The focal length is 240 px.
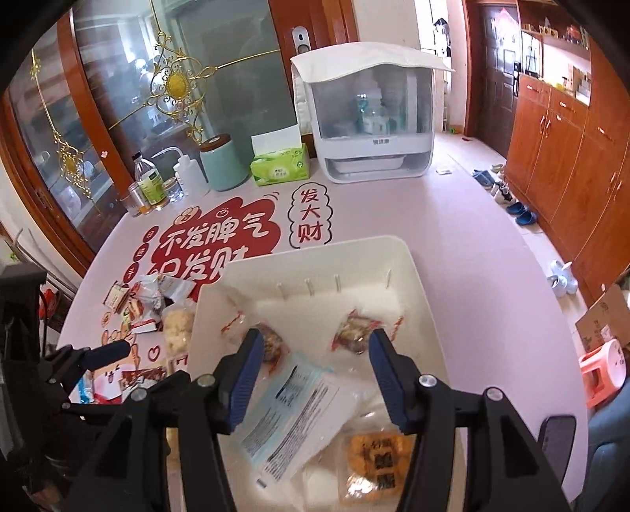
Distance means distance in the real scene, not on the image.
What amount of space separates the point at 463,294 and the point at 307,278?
220 millimetres

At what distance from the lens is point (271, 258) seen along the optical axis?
27.9 centimetres

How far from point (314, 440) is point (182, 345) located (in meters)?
0.227

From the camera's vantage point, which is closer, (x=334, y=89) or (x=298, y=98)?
(x=334, y=89)

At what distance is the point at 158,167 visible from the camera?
1.901 feet

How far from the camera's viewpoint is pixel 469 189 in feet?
1.425

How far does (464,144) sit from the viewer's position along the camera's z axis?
2.086m

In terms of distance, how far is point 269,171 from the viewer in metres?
0.519

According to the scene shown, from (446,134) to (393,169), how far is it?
2.750m

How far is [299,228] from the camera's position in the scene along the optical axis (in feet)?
1.421

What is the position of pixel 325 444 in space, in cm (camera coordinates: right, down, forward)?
(0.7, 13.5, 15.3)

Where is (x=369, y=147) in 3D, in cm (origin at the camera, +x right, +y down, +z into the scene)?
(10.3, -23.8, 41.2)

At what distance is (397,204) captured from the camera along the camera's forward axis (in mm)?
433

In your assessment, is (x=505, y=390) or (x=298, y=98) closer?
(x=505, y=390)

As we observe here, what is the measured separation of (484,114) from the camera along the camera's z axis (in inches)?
73.47

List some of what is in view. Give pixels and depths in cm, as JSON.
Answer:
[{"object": "orange packet", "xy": [377, 452], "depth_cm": 16.6}]

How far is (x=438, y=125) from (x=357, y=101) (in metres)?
2.844
